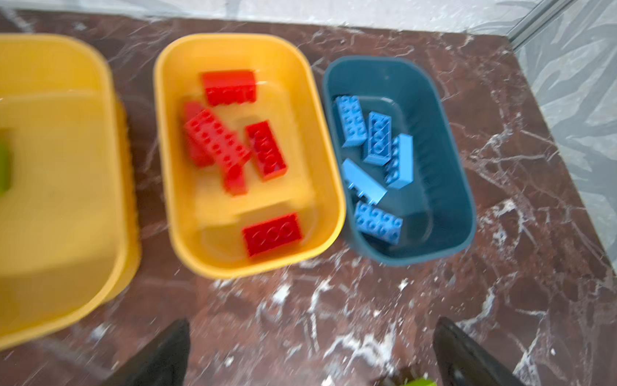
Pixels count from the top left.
Based on this photo, what's the distance between the spot at pixel <605, 89> and the spot at pixel <389, 103>?
A: 41 cm
B: 75 cm
A
Quick sanity check: the spot at pixel <379, 227> more than 20 cm out from the camera?
A: Yes
B: No
A
Could you figure out which of the spot at pixel <394, 82> and the spot at pixel <67, 294> is farther away?
A: the spot at pixel <394, 82>
B: the spot at pixel <67, 294>
A
